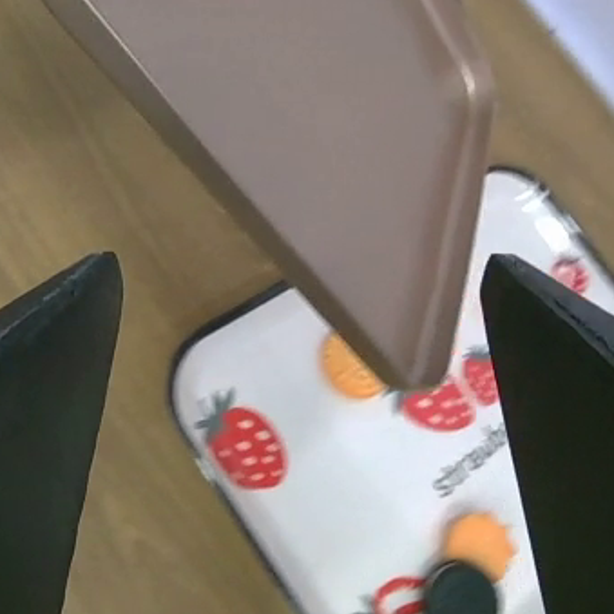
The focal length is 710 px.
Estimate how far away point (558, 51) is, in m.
0.71
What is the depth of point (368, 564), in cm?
40.8
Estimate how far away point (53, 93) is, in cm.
52.3
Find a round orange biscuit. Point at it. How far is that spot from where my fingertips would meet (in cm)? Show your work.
Where the fingertips would meet: at (290, 353), depth ≈ 14.9 cm
Round orange biscuit: at (479, 540), depth ≈ 42.7 cm
Ahead = object depth - fingertip depth = 42.7 - 14.9 = 27.8 cm
Right of the fingertips ≈ 11.2 cm
Down from the fingertips ≈ 14.5 cm
Total distance = √(ahead² + right² + down²) = √(27.8² + 11.2² + 14.5²) = 33.3 cm
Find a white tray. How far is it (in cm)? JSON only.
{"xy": [346, 517], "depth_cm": 42.0}
